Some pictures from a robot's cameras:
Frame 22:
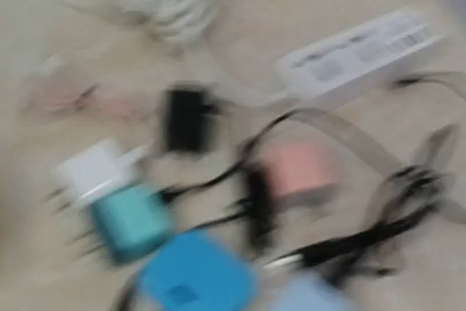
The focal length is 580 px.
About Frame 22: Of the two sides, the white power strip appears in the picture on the right.
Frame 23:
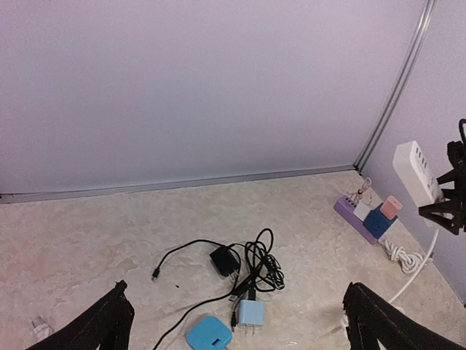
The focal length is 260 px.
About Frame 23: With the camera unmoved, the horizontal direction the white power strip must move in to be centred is left.
